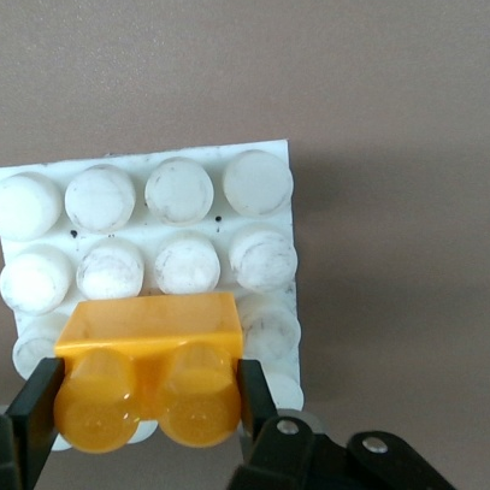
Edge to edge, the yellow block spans 52 mm.
